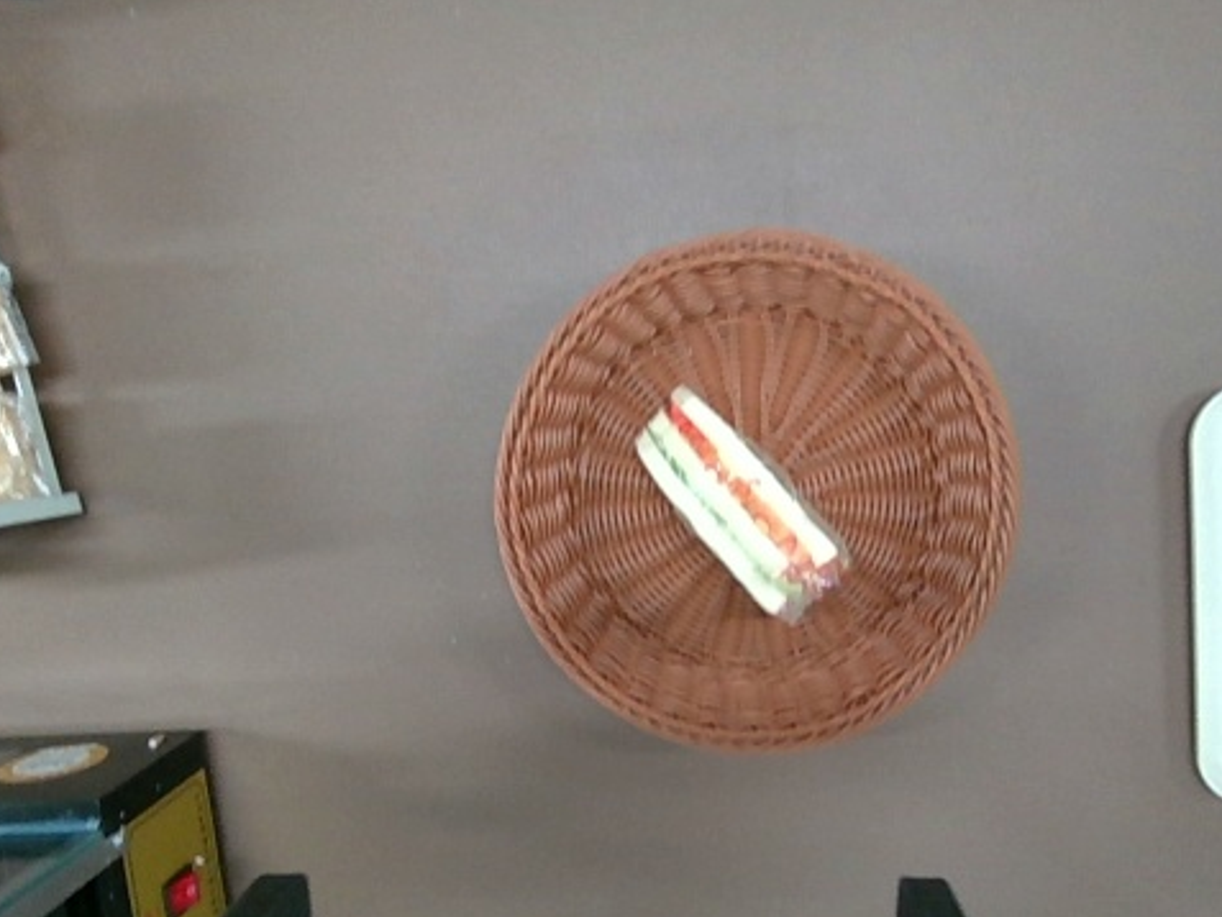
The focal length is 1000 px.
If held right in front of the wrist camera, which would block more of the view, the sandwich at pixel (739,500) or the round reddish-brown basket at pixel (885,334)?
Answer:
the round reddish-brown basket
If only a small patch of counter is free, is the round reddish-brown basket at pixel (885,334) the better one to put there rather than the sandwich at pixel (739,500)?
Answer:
no
